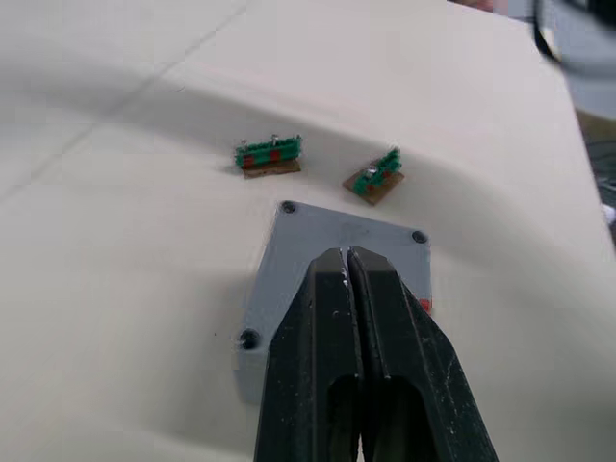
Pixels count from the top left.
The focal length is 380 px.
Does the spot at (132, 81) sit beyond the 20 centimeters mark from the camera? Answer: Yes
